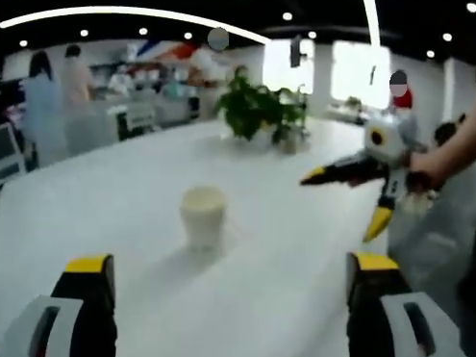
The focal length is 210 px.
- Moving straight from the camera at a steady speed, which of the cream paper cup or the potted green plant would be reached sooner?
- the cream paper cup
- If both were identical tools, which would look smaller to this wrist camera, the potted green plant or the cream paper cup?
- the potted green plant
